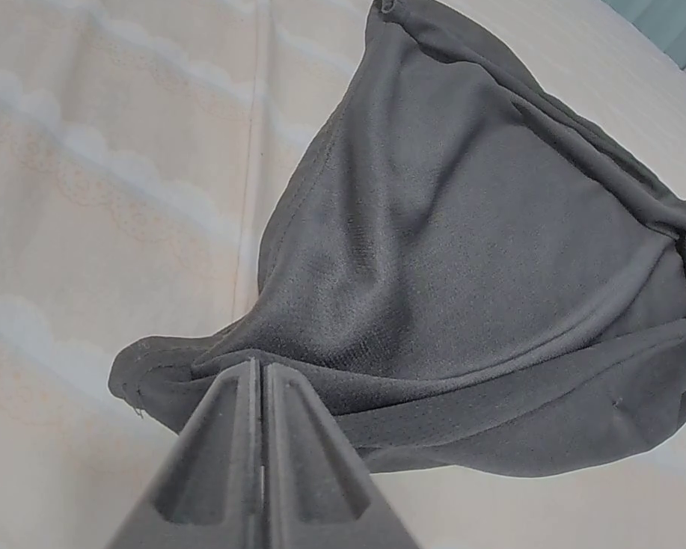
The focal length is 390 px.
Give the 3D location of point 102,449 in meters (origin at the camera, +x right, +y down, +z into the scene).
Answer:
(-0.073, 0.061, 0.109)

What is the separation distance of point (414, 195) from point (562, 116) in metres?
0.187

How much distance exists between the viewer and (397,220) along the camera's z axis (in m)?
0.169

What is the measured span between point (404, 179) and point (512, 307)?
0.078m

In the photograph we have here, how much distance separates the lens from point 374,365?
143 millimetres

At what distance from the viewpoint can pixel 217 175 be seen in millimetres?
159

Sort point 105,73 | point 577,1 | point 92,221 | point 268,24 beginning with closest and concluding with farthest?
point 92,221, point 105,73, point 268,24, point 577,1

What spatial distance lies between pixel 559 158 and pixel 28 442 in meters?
0.338

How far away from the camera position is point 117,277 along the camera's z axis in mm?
127

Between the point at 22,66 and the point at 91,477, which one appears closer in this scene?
the point at 91,477

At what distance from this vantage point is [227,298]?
0.143 metres

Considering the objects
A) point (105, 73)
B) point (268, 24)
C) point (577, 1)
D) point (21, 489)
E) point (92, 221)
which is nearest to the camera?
point (21, 489)

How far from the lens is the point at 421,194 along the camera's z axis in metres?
0.184

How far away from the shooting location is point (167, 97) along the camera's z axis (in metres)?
0.162

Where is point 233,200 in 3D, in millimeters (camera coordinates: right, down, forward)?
(-46, -31, 158)

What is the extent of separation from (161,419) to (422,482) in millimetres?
97

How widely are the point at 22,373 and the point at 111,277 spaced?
0.046m

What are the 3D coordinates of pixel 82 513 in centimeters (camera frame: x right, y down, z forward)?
(-7.6, 8.1, 10.0)

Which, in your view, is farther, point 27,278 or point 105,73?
point 105,73

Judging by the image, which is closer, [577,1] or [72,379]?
[72,379]

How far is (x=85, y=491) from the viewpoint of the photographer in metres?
0.103

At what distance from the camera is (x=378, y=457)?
0.448ft

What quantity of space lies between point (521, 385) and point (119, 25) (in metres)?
0.275
